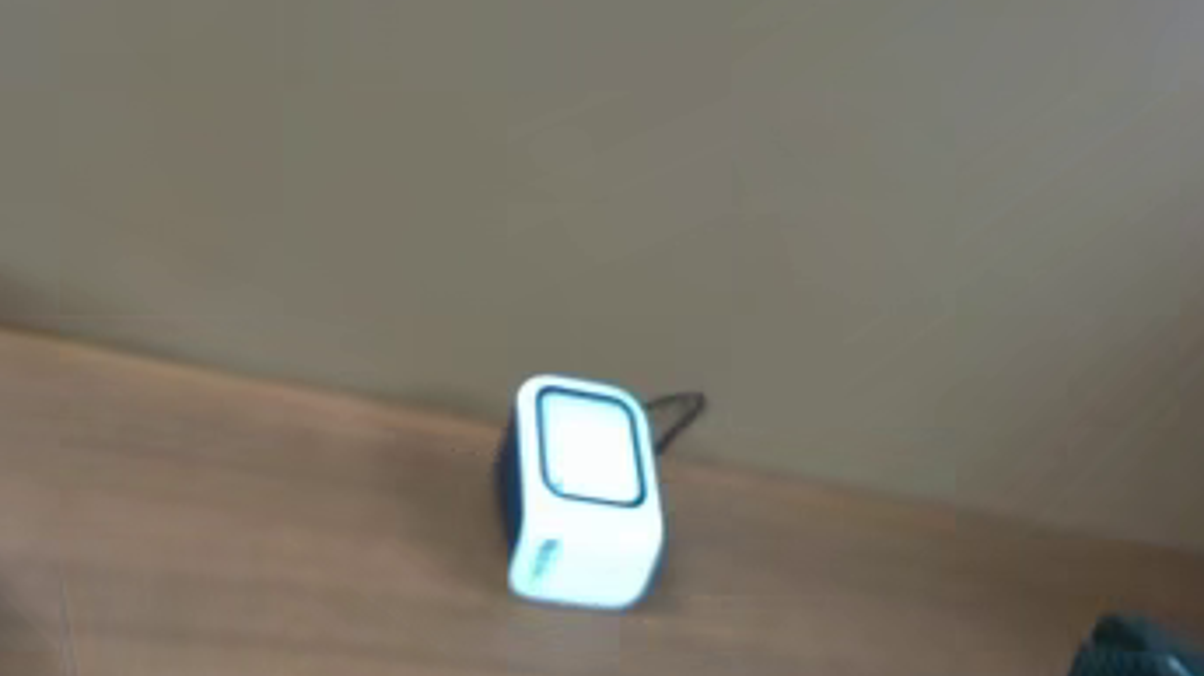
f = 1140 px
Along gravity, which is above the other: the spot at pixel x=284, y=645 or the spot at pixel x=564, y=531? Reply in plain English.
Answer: It's the spot at pixel x=564, y=531.
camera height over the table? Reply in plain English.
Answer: It's 472 mm up.
